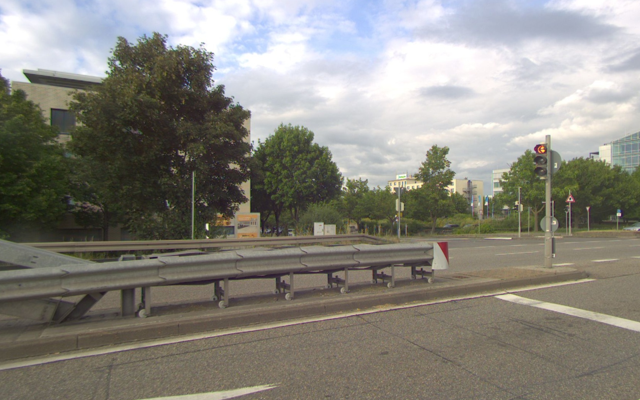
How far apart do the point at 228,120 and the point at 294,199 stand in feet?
92.7

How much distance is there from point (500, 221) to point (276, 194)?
48.3 metres

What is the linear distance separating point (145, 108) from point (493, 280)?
1312cm

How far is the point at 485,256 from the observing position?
13528mm

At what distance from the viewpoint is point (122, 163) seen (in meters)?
16.0

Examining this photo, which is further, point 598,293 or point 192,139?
point 192,139

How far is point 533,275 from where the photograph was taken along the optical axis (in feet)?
26.2

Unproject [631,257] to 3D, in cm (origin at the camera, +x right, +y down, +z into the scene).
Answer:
(1050, 186, 1248)

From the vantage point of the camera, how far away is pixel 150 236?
15616 mm

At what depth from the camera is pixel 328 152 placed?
44.7m

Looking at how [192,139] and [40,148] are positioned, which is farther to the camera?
[40,148]

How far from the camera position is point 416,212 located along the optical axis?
59.5 m

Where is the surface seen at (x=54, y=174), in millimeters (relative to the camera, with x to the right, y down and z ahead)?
(-16088, -1487, 23137)

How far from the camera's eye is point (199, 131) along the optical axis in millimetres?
15967

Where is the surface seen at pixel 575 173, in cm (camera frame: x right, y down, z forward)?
(3635, -366, 5299)

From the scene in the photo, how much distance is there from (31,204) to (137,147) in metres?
7.85

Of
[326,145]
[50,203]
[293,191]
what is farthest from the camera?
[326,145]

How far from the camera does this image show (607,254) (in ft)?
44.2

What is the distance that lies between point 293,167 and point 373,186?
27084 millimetres

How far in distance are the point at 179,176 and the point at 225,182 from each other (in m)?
2.91

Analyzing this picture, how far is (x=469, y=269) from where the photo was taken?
8.81 metres

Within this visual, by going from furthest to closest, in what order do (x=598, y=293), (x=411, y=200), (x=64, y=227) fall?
(x=411, y=200) > (x=64, y=227) > (x=598, y=293)

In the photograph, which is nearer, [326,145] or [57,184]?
[57,184]
